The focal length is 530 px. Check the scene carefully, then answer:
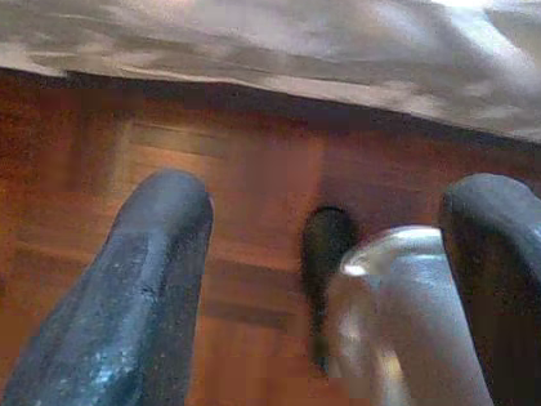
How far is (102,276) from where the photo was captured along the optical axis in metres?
0.067

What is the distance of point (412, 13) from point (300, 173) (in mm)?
407

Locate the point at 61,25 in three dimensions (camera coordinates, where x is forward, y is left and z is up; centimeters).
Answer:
(33.4, 13.7, 11.6)

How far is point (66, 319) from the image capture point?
0.062 metres

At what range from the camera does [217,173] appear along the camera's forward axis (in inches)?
25.93

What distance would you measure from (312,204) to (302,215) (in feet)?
0.064

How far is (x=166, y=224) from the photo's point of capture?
3.06 inches

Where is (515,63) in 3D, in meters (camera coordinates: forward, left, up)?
(0.269, -0.132, 0.075)

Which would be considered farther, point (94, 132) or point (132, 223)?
point (94, 132)

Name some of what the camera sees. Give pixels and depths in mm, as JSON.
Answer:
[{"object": "wooden floor", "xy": [31, 197], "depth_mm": 681}]

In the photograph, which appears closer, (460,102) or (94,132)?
(460,102)

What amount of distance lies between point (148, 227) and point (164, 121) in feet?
1.978

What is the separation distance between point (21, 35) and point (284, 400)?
1.676 feet

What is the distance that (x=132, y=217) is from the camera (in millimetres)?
81

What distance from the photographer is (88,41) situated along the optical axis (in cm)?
35.7

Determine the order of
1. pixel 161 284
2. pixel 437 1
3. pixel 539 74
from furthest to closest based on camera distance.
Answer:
pixel 539 74 → pixel 437 1 → pixel 161 284

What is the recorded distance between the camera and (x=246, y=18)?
10.58 inches

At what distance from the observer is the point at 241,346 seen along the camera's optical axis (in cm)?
67.1
